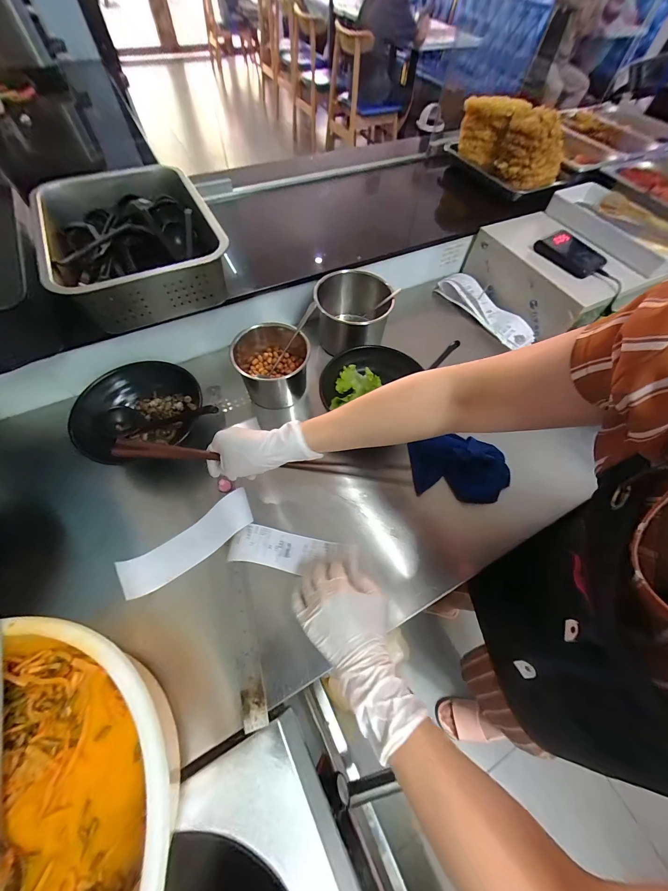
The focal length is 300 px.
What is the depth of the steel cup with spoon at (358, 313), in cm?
61.7
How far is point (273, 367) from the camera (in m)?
0.492
